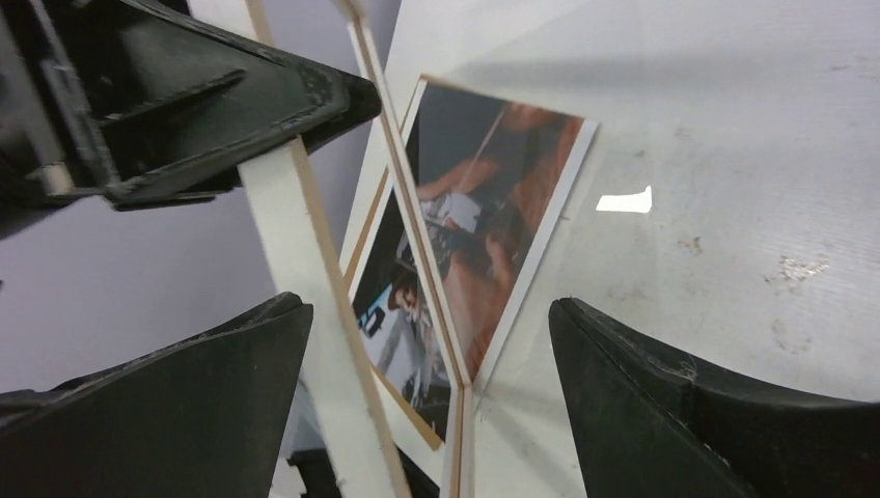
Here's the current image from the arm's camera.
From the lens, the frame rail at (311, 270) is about 6.5 inches away.
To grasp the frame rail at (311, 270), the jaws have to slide left.
